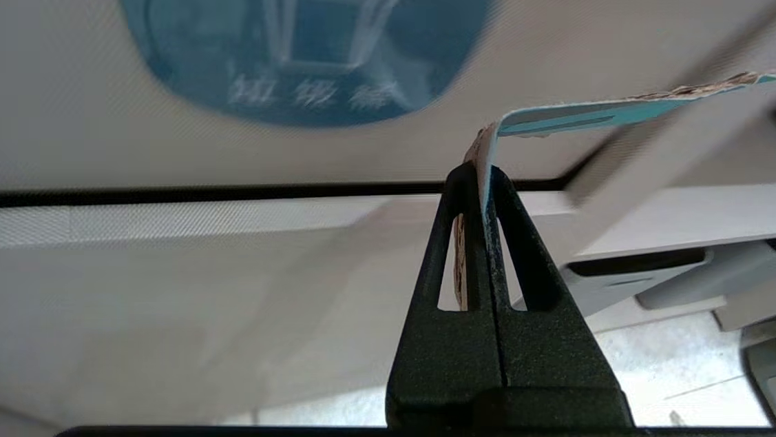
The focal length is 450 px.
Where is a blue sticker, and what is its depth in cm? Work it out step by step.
Location: (297, 32)
Edges: (131, 33), (480, 33)
Apparent size = 480 - 131 = 349 px
True size ≈ 9.4 cm
Depth = focal length * true size / apparent size = 450 * 9.4 / 349 = 12.1 cm
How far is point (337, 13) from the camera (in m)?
0.119
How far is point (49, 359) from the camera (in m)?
0.267
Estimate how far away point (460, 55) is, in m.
0.146
